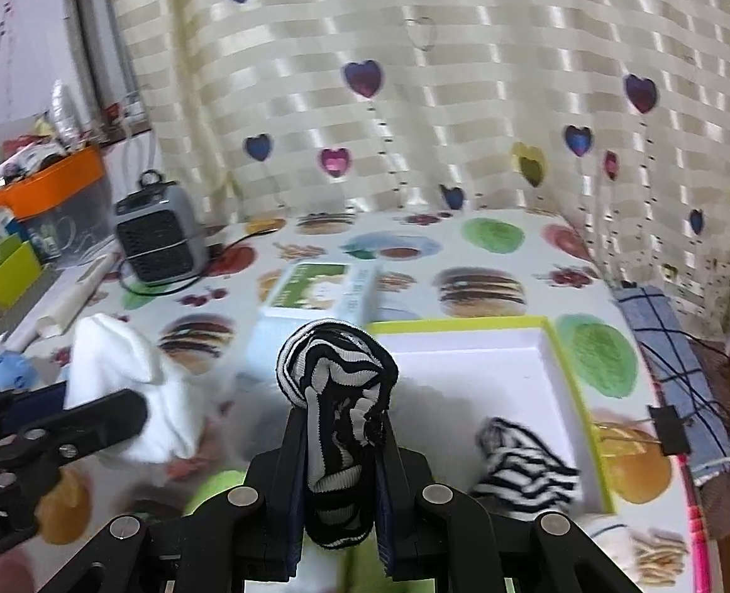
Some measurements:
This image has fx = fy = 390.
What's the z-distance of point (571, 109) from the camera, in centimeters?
Roughly 45.0cm from the viewpoint.
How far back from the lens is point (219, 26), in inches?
The depth is 17.9in.
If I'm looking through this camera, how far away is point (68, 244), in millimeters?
Roughly 623mm.
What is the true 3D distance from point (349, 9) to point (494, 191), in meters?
It comes to 0.361m.
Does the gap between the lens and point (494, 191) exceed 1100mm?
No.
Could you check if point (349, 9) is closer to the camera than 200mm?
No.
